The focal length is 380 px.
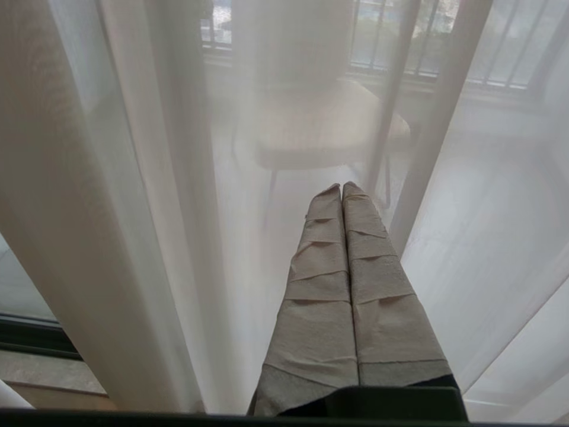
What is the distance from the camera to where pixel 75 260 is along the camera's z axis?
19.83 inches

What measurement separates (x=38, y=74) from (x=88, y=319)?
1.180ft

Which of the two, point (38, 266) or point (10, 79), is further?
point (38, 266)

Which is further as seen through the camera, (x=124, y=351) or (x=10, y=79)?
(x=124, y=351)

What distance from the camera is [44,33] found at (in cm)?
34.8

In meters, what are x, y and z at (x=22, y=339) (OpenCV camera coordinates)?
(-0.739, 0.358, 1.138)

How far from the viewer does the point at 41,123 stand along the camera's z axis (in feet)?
1.267

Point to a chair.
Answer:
[313,125]

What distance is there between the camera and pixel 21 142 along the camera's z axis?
15.56 inches

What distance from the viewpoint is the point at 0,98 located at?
0.367m

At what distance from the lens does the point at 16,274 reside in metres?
1.340

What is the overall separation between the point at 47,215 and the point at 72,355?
86.9cm

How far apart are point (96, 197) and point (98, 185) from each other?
0.053 ft

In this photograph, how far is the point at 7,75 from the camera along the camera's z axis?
35.6cm

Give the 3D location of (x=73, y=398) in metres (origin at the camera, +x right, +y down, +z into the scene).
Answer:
(-0.561, 0.496, 1.066)

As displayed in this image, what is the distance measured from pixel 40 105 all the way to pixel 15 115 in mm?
26

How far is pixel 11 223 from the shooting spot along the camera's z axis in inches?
18.06
